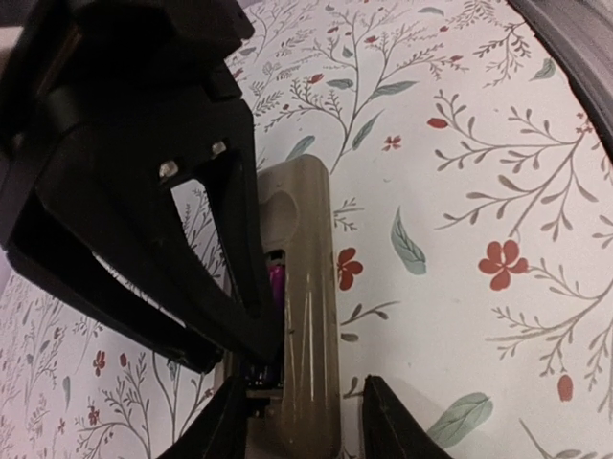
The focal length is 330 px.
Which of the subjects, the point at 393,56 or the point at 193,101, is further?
the point at 393,56

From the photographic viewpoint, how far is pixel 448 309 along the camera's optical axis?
10.2 centimetres

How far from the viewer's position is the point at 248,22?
0.268 ft

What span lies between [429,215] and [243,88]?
0.21m

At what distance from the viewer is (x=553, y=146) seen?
0.11m

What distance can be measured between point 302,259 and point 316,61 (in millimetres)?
186

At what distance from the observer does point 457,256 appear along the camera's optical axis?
111 millimetres

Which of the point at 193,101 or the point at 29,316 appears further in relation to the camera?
the point at 29,316

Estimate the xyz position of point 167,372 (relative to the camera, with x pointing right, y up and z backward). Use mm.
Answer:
(-68, -74, -143)

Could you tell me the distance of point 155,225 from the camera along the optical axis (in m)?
0.06

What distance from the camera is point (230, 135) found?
8.9cm

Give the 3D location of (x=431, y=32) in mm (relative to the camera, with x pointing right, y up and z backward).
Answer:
(91, 138, -193)

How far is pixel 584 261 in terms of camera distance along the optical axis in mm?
85

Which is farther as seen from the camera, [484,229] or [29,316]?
[29,316]

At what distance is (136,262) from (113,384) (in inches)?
5.82

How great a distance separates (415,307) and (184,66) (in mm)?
103

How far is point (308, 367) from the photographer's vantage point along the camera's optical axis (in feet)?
0.31
